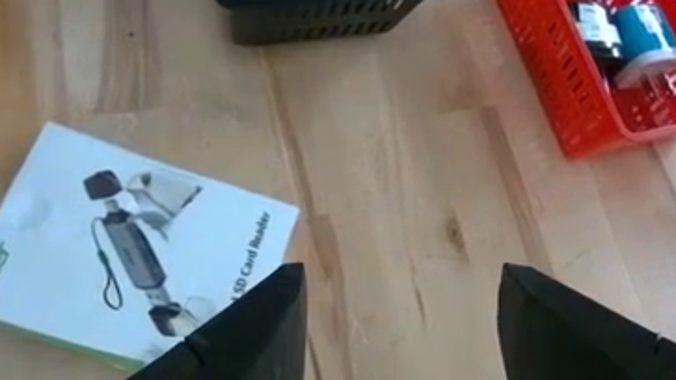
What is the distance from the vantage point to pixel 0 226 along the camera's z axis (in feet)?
0.795

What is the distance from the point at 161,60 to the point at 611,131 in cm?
22.4

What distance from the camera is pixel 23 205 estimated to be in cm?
24.7

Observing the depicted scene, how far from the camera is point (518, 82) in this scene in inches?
13.60

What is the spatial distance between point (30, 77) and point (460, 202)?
0.215m

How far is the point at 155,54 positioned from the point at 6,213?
0.342ft

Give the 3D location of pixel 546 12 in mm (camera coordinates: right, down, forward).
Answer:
(111, -94, 318)

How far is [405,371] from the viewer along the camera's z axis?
0.271 metres

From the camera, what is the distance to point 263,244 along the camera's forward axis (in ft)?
0.861

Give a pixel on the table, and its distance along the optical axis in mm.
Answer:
(388, 215), 297 mm

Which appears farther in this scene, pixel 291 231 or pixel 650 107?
pixel 650 107

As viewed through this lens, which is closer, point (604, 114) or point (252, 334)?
point (252, 334)

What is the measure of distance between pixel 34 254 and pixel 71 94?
8.3 cm

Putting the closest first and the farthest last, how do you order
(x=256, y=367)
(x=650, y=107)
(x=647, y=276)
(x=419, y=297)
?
(x=256, y=367) → (x=419, y=297) → (x=647, y=276) → (x=650, y=107)

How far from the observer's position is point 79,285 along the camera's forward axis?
0.240m

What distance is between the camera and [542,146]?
1.092ft

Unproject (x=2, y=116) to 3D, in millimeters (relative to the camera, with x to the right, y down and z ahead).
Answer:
(-150, -33, 274)

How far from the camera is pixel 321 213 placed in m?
0.290
